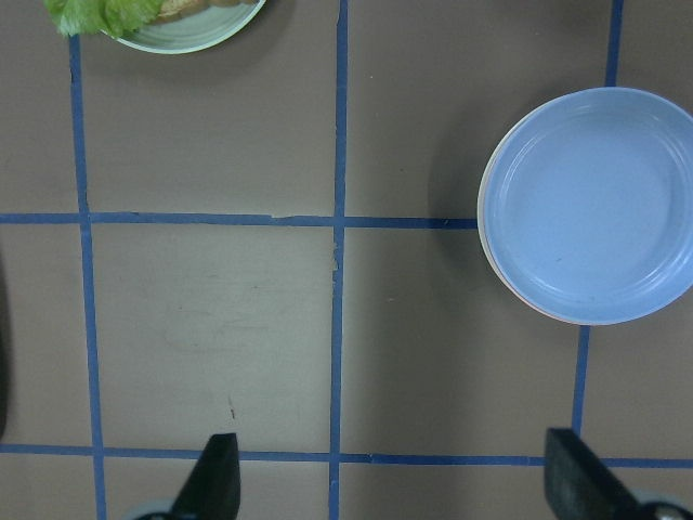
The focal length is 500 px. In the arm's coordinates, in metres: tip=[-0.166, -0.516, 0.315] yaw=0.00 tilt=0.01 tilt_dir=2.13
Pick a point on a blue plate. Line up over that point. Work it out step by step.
Blue plate: at (586, 194)
Spot straight below the gripper: (366, 286)
Error right in the picture ≈ 0.203 m
Error up in the picture ≈ 0.082 m
Picture right, in the arm's axes = (cos(yaw), sin(yaw)) = (cos(0.00), sin(0.00)) = (1.000, 0.000)
Picture up, in the arm's axes = (-sin(yaw), cos(yaw)) = (0.000, 1.000)
Move = error right * picture right + error up * picture up = 0.203 * (1.000, 0.000) + 0.082 * (0.000, 1.000) = (0.203, 0.082) m
Target = tip + move = (-0.166, -0.516) + (0.203, 0.082) = (0.037, -0.434) m
Distance to move = sqrt(0.203^2 + 0.082^2) = 0.219 m
Lined up before moving (within 0.02 m)? 0.219 >= 0.02, so no
